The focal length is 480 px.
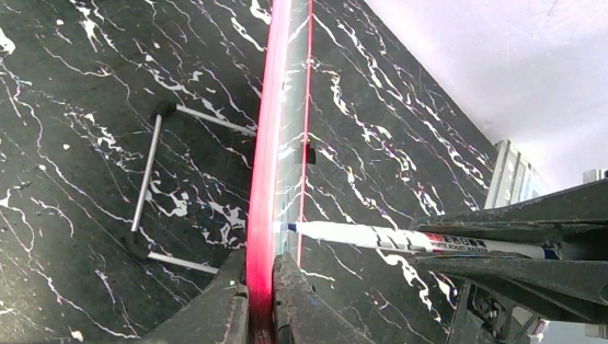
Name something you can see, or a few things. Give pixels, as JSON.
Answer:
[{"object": "wire stand", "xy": [145, 183]}]

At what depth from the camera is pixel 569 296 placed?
20.6 cm

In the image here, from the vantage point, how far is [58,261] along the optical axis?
1.037 ft

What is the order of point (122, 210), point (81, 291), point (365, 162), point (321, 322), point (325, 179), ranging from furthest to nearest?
point (365, 162)
point (325, 179)
point (122, 210)
point (81, 291)
point (321, 322)

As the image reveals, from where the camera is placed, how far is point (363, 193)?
55.8 centimetres

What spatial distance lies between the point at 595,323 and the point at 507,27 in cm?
63.9

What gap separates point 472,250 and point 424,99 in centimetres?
56.6

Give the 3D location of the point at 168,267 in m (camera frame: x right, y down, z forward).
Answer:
(-0.108, 0.076, 0.366)

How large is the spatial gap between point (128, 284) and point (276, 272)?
25.9 cm

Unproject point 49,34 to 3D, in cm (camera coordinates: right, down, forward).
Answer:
(-21.7, -11.7, 39.4)

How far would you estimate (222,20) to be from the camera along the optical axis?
1.786 feet

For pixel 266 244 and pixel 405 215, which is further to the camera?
pixel 405 215

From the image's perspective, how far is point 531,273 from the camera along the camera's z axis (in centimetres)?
19.4

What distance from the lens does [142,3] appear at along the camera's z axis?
1.566 feet

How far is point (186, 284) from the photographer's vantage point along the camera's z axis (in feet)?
1.211

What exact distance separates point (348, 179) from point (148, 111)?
24.0 cm

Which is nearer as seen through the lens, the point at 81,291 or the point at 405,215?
the point at 81,291

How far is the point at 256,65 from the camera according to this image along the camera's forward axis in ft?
1.790
